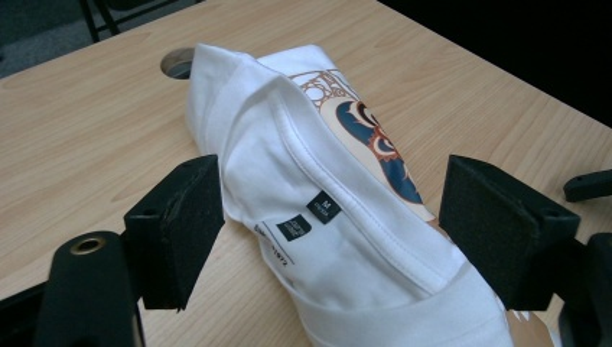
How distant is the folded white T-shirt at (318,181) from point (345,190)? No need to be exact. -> distance from point (345,190) to the folded white T-shirt at (318,181) is roughly 17 millimeters
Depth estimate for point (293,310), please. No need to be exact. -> The range from the camera to point (293,310) is 192 millimeters.
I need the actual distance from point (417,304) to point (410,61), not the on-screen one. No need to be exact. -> The vector from point (417,304) to point (410,61) has a length of 269 millimeters.
